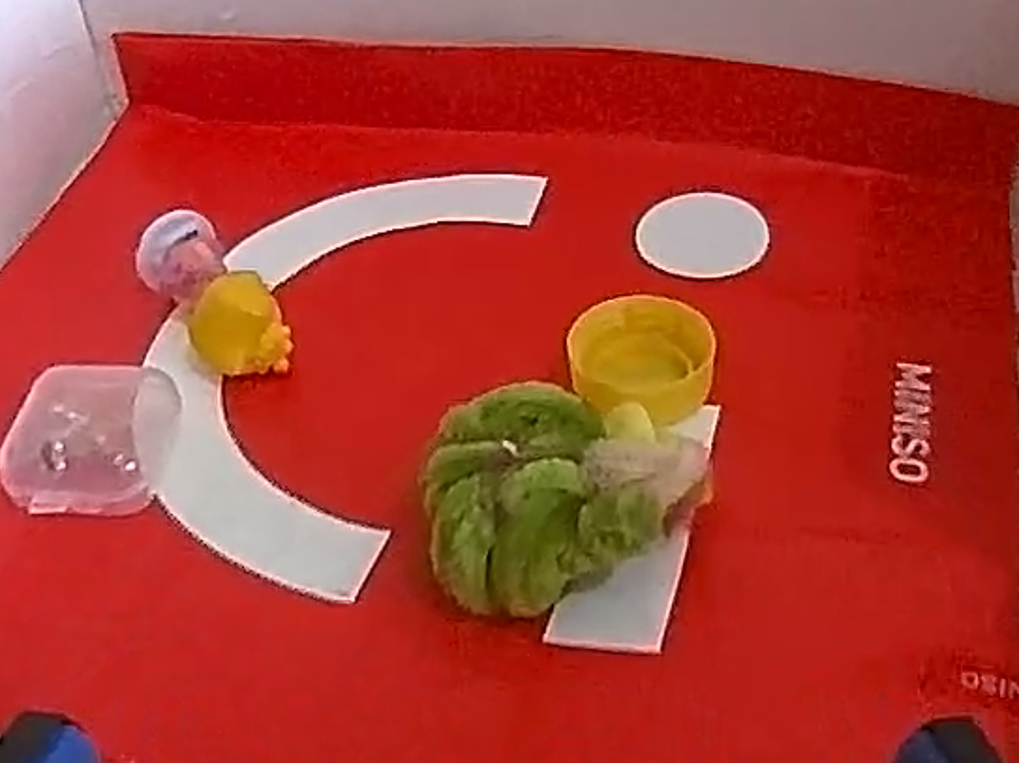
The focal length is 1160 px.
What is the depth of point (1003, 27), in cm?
24.5
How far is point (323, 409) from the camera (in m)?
0.246
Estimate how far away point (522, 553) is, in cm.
19.0
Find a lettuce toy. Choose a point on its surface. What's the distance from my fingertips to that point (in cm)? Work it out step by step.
Where the fingertips would meet: pixel (498, 738), depth ≈ 12.9 cm
Lettuce toy: pixel (545, 497), depth ≈ 19.1 cm
Forward = object depth − fingertip depth = 19.1 − 12.9 = 6.2 cm
Right of the fingertips ≈ 0.8 cm
Down from the fingertips ≈ -2.4 cm
Straight-line distance = √(forward² + right² + down²) = √(6.2² + 0.8² + (-2.4)²) = 6.7 cm
